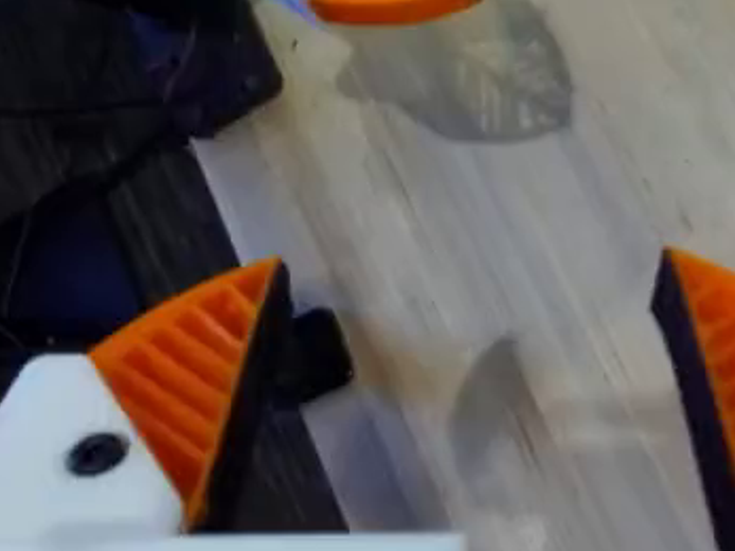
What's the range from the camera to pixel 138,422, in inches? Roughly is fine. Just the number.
5
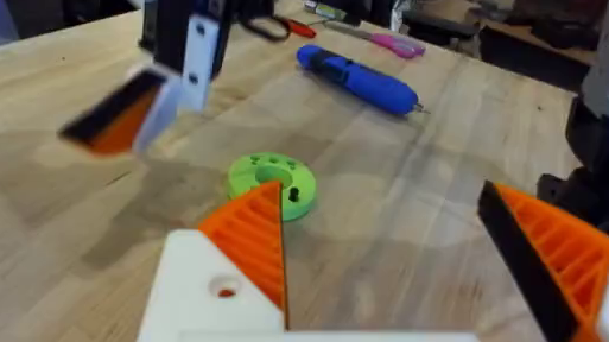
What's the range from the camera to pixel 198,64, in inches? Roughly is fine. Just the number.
11
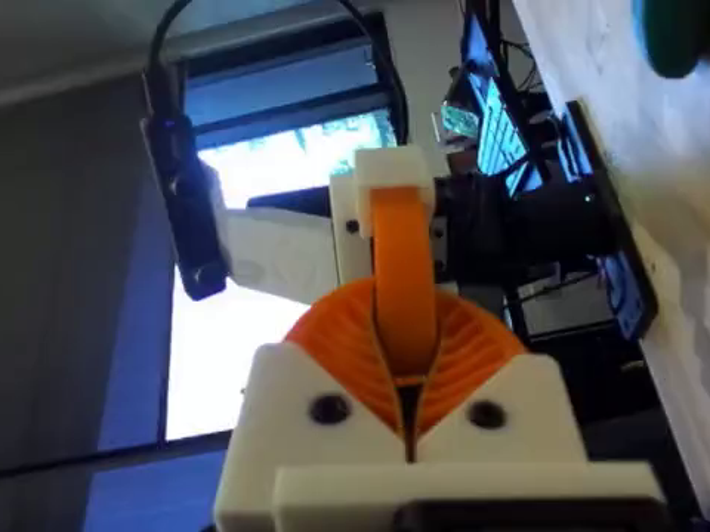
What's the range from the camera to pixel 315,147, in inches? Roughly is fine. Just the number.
120
